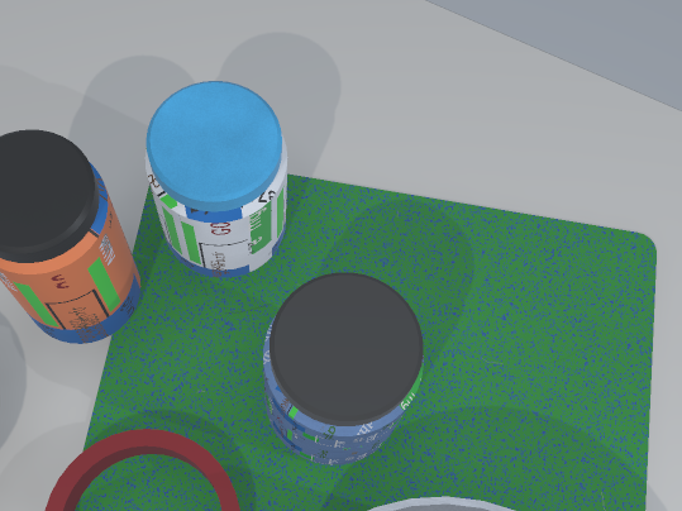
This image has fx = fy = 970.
Which of these two is further from the camera: the point at (191,459), the point at (351,172)? Answer in a sentence.
Of the two, the point at (191,459) and the point at (351,172), the farther is the point at (351,172).
How far does the jar seen at (49,234) lie from the point of view of this shot? Answer in a sentence.
The distance between the camera and the jar seen at (49,234) comes out to 38.4 cm.
Camera-wise, the point at (179,125) or the point at (151,103), which is closer? Answer in a sentence.
Looking at the point at (179,125) and the point at (151,103), what sits nearer the lens is the point at (179,125).
What distance is the point at (87,239) from the camera at? Answer in a sentence.
In this image, the depth of the point at (87,239) is roughly 40.3 cm.
Between the point at (470,158) and the point at (227,130), what's closest to the camera? Answer in a sentence.
Between the point at (470,158) and the point at (227,130), the lens is nearest to the point at (227,130).
How far is the point at (151,103) away from the jar seen at (49,234)? Answer in a sentence.
A straight line from the point at (151,103) to the jar seen at (49,234) would be 19.4 cm long.
